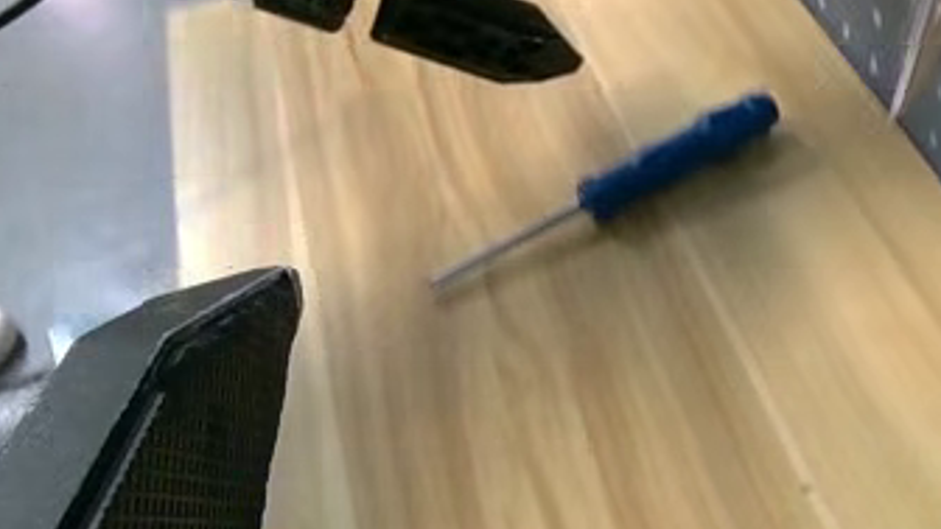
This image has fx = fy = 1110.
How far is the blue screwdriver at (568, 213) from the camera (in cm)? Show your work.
True size ≈ 15.2 cm
Opposite edges: (432, 287), (773, 104)
Apparent size = sqrt((773 - 432)^2 + (287 - 104)^2) = 387 px
Depth = focal length * true size / apparent size = 1110 * 15.2 / 387 = 43.6 cm
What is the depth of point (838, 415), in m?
0.357
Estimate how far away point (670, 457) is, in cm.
35.5
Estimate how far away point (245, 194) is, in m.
0.474
